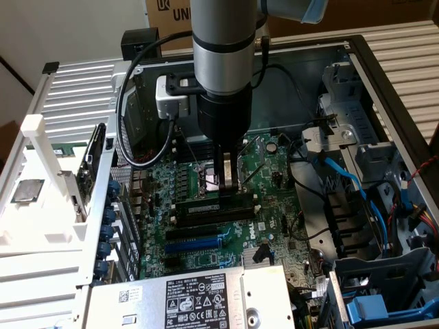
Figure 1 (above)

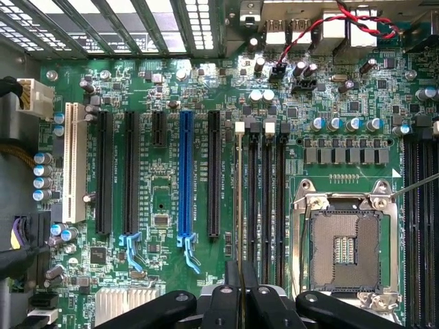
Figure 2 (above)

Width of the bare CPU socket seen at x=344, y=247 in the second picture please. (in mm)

About 50 mm

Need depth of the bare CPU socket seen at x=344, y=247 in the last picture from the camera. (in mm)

About 197 mm

